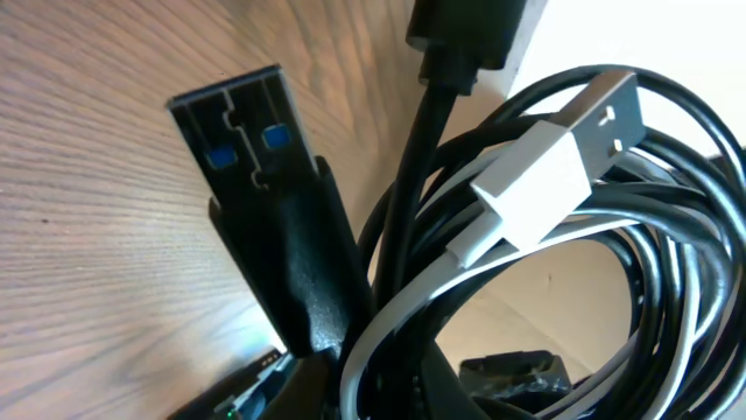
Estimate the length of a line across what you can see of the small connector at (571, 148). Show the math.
Actual size ≈ 5.0 cm
Opposite edges: (456, 254), (635, 91)
Size in the image = √((635 - 456)² + (254 - 91)²) = 242 px
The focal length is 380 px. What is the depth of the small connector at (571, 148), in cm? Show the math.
Depth = focal length · actual size / size in the image = 380 · 5.0 / 242 = 7.9 cm
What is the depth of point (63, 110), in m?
0.107
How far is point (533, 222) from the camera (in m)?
0.077
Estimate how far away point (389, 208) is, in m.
0.083
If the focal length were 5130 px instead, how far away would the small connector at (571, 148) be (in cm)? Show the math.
Depth = focal length · actual size / size in the image = 5130 · 5.0 / 242 = 106.0 cm
